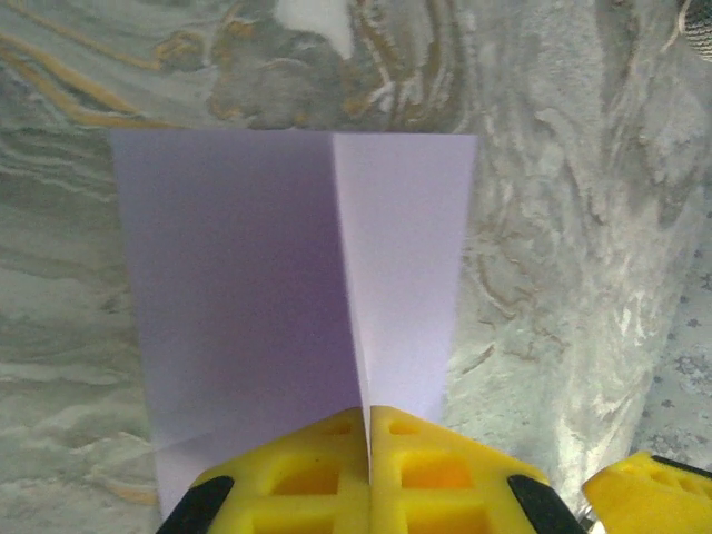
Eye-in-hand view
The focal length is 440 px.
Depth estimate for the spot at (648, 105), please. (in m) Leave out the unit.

0.261

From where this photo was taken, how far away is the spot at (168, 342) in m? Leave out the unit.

0.089

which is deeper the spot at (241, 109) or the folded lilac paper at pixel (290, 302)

folded lilac paper at pixel (290, 302)

